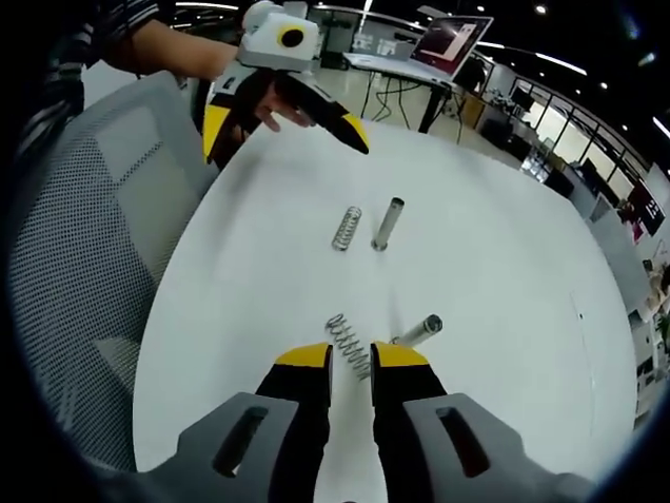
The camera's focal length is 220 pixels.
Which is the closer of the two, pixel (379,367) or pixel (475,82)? Weighing pixel (379,367) against pixel (475,82) for camera distance, the nearer is pixel (379,367).
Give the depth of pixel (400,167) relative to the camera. The camera depth at pixel (400,167) is 13 inches.
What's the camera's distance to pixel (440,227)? Measured from the camera, pixel (440,227) is 10 inches away.
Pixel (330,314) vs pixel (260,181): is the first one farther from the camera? no
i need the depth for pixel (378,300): The depth of pixel (378,300) is 7 inches.
